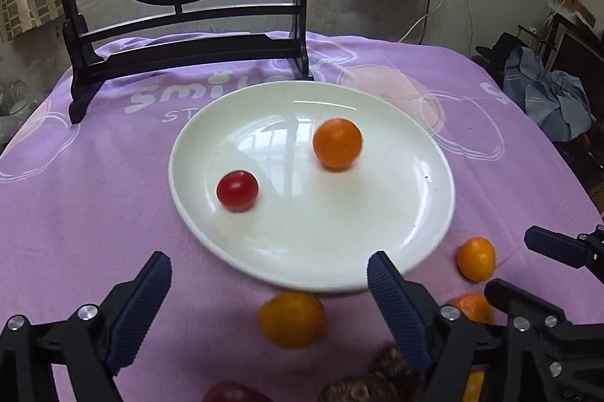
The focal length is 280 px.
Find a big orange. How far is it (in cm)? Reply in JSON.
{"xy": [337, 139], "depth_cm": 23.5}
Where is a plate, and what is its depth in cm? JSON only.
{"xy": [314, 226], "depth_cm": 21.9}
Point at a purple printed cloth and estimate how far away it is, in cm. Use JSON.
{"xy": [71, 211], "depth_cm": 22.3}
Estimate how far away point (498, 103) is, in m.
0.361
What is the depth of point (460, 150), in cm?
28.5
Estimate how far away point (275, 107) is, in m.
0.315
